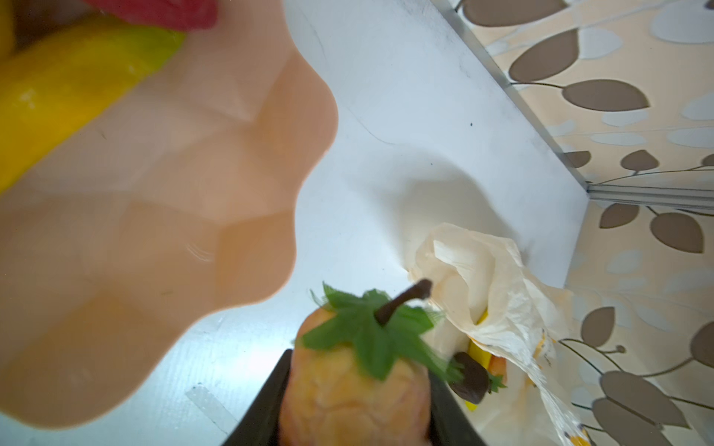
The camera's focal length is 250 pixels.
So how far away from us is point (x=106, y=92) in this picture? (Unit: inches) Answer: Roughly 4.9 in.
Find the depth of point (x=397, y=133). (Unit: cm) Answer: Around 26.3 cm.
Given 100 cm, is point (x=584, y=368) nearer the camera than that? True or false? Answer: True.
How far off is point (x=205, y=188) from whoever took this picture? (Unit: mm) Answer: I'd estimate 166 mm.
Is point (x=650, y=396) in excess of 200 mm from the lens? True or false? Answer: True.
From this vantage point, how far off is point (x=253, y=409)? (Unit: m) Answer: Point (x=253, y=409) sits about 0.066 m away.
